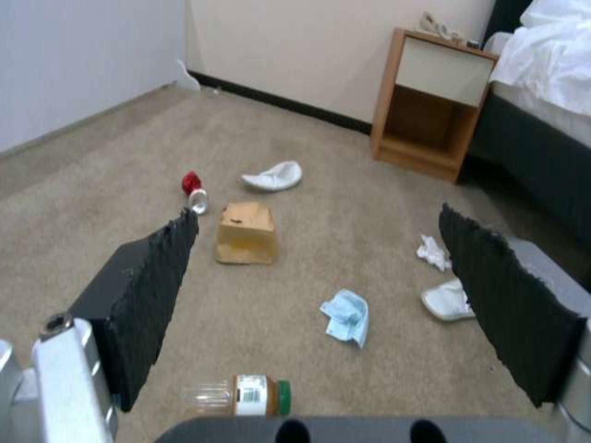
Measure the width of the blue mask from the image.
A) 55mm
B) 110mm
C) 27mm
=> B
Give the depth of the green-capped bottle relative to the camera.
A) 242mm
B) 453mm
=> B
